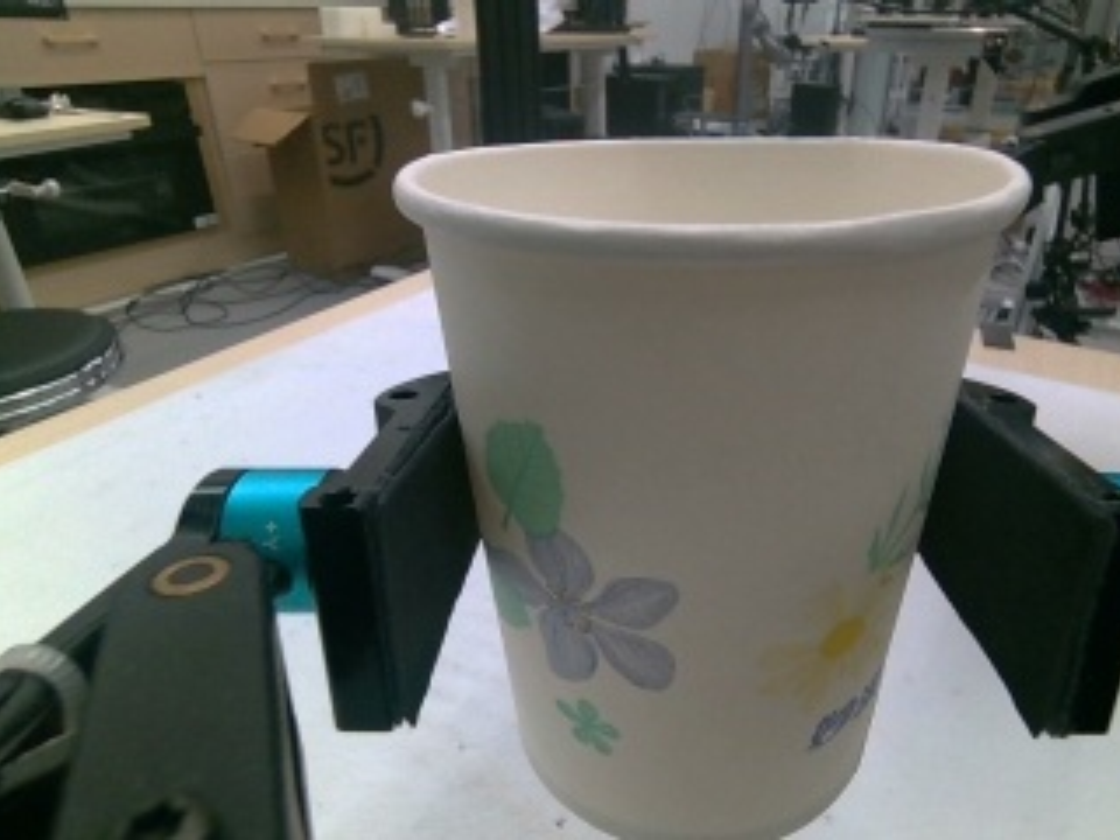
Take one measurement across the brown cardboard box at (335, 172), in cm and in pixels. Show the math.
Physical size ≈ 61.0 cm
Edges: (327, 65), (343, 268)
Apparent size = √((343 − 327)² + (268 − 65)²) = 204 px
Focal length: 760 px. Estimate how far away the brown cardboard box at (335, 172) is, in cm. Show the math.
Depth = focal length × physical size ÷ apparent size = 760 × 61.0 ÷ 204 = 227.3 cm
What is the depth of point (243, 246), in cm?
269.0
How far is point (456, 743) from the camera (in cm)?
22.1
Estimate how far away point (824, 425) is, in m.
0.07
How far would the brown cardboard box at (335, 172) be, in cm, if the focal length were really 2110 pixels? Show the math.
Depth = focal length × physical size ÷ apparent size = 2110 × 61.0 ÷ 204 = 630.9 cm
